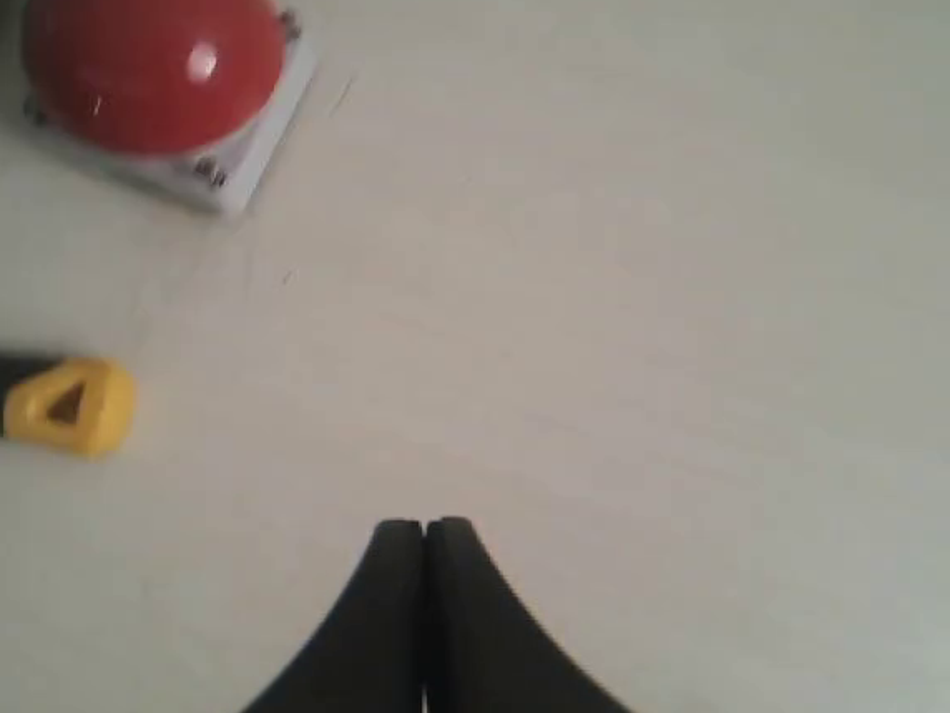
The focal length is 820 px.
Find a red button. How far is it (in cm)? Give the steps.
Pixel: (143, 68)
Edge pixels: (27, 70), (281, 70)
Apparent size = 281 - 27 = 254 px
True size ≈ 8.4 cm
Distance from the camera = focal length * true size / apparent size = 820 * 8.4 / 254 = 27.1 cm
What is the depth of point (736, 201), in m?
0.325
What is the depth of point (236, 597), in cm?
28.9
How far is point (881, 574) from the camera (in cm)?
29.4
